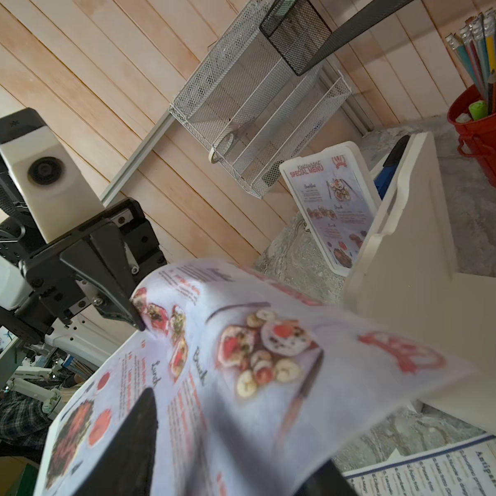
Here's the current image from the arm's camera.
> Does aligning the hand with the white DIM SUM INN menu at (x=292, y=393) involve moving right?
Yes.
